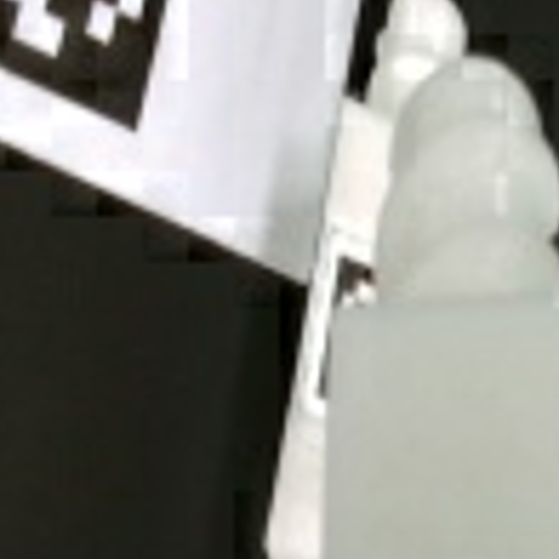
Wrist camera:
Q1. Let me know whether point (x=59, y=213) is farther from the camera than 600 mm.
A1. No.

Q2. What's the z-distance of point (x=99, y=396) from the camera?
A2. 230 mm.

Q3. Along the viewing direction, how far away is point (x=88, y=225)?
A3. 241 mm.

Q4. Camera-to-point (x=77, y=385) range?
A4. 231 mm.

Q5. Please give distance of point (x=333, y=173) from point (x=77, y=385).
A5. 72 mm.

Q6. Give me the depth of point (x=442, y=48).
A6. 221 mm.

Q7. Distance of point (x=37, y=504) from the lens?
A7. 225 mm.

